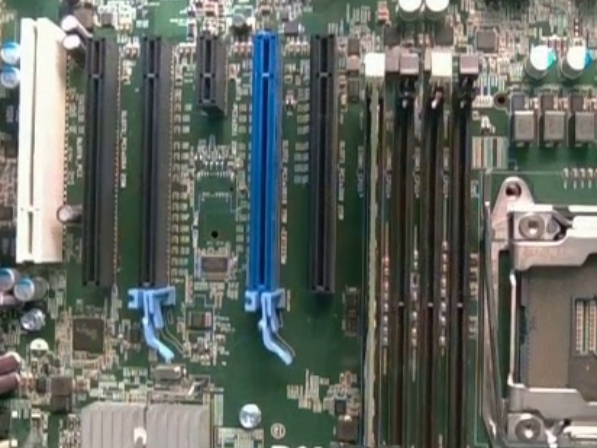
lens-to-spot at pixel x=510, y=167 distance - 199mm
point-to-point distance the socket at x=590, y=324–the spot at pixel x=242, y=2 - 171mm
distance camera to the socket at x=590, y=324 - 191mm
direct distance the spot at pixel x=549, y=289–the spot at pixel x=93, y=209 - 165mm
